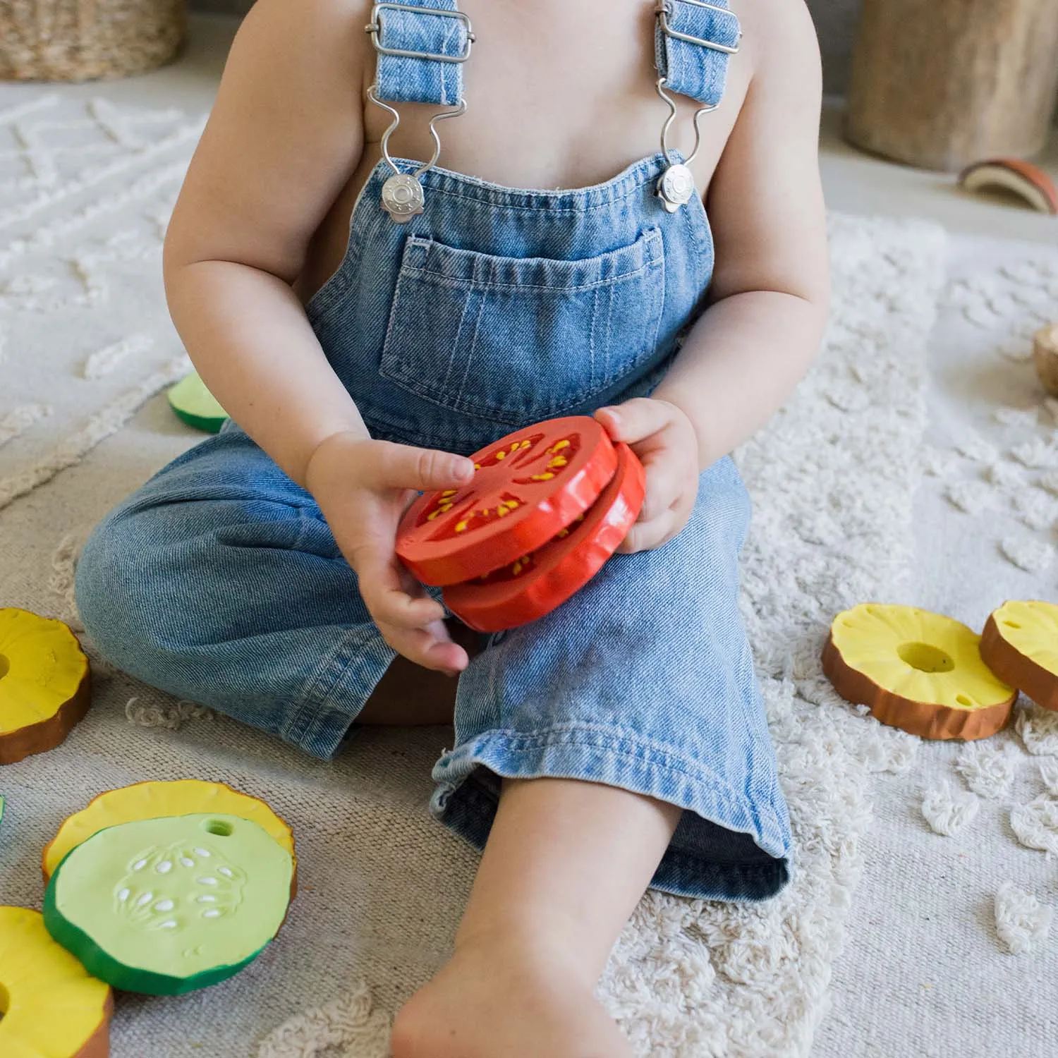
the yellow fruit slice toy at pixel (160,808) range from camera (cm)	56.7
the overall front pocket at pixel (520,326) depth value (cm)	62.5
the green cucumber slice teether at pixel (169,901) depth from viewpoint (cm)	52.2
